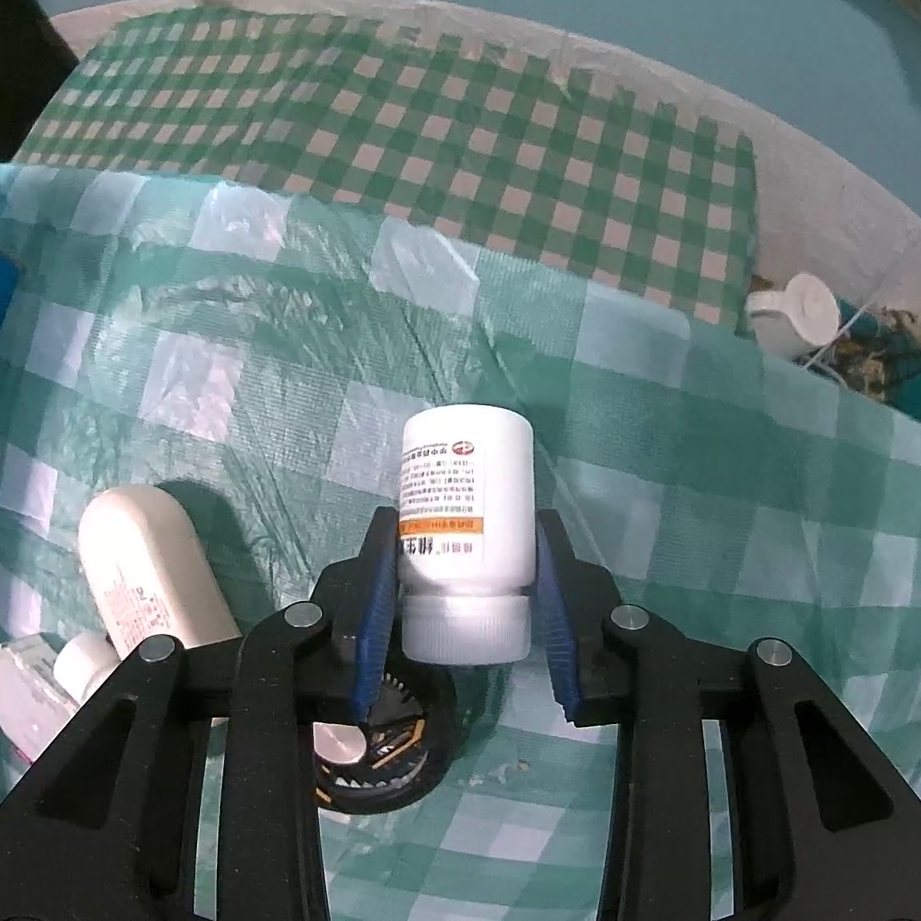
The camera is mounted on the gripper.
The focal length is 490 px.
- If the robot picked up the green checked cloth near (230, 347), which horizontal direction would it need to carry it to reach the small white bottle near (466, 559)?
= right
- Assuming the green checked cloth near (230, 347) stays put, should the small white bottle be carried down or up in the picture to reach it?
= up
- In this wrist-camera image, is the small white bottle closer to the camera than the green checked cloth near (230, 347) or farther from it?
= closer
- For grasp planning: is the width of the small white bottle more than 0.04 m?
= No
